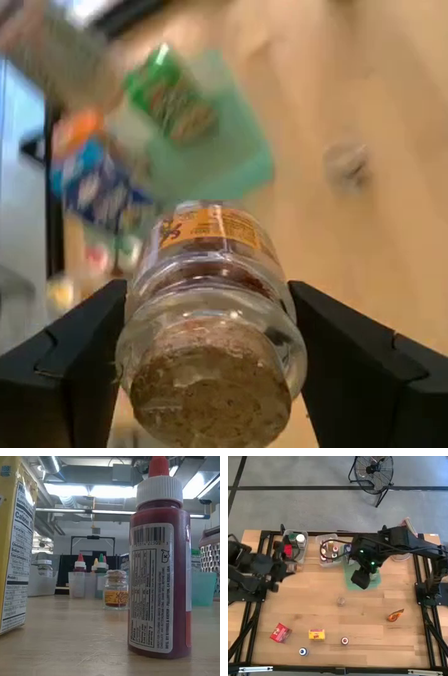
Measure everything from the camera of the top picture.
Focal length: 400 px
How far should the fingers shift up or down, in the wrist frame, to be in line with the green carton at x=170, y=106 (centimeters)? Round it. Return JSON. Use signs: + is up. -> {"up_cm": 3}
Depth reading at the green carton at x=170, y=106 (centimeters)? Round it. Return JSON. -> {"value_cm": 50}
